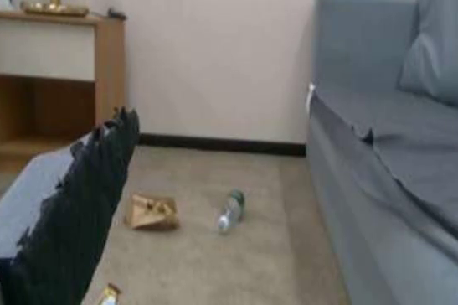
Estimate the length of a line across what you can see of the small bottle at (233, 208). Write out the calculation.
Real size ≈ 14.3 cm
Opposite edges: (223, 233), (241, 192)
Size in pixels = √((241 - 223)² + (233 - 192)²) = 45 px
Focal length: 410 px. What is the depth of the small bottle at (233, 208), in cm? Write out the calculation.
Distance from the camera = focal length × real size / size in pixels = 410 × 14.3 / 45 = 130.3 cm
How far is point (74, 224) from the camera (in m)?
0.096
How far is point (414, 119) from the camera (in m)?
1.061
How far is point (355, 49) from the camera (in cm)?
170.4
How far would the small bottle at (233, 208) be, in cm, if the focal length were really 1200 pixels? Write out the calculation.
Distance from the camera = focal length × real size / size in pixels = 1200 × 14.3 / 45 = 381.3 cm
